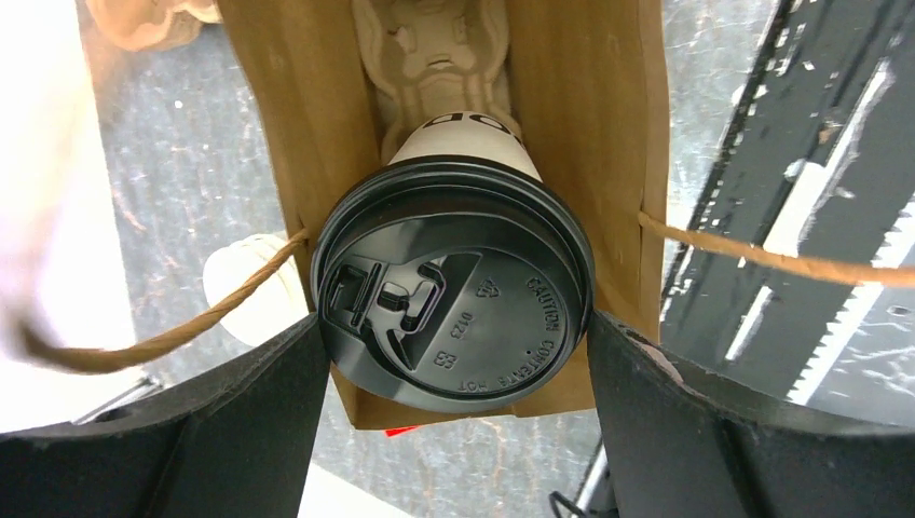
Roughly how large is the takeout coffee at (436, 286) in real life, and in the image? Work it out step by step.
True size ≈ 8.1 cm
Opposite edges: (333, 360), (559, 200)
Size in the image = √((559 − 333)² + (360 − 200)²) = 277 px
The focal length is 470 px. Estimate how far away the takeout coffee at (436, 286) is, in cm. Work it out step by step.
Depth = focal length × true size ÷ size in the image = 470 × 8.1 ÷ 277 = 13.7 cm
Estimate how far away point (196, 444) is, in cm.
7.1
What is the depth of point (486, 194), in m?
0.124
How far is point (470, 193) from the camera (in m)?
0.123
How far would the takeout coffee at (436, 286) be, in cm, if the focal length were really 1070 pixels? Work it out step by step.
Depth = focal length × true size ÷ size in the image = 1070 × 8.1 ÷ 277 = 31.3 cm
